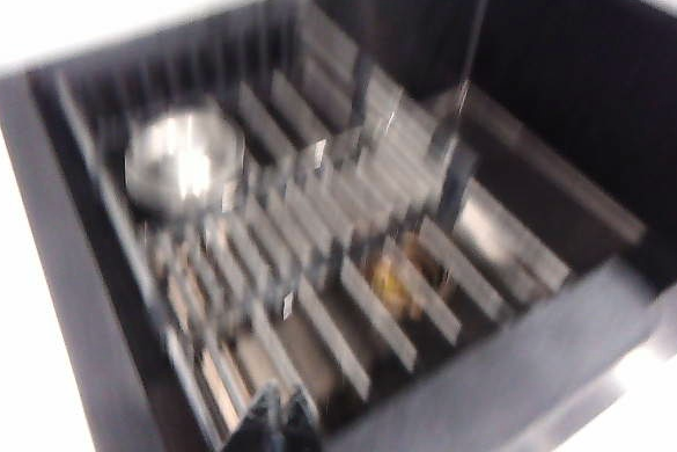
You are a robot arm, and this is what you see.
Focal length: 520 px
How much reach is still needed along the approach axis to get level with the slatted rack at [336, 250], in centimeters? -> 22.3 cm.
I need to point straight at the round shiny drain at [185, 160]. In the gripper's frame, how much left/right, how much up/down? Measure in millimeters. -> Left: 102 mm; down: 85 mm.
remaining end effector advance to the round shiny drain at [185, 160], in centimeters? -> 28.2 cm.
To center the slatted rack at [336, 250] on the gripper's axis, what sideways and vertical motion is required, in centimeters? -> Right: 0.9 cm; down: 12.4 cm.
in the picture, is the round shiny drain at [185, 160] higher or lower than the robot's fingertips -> Higher.
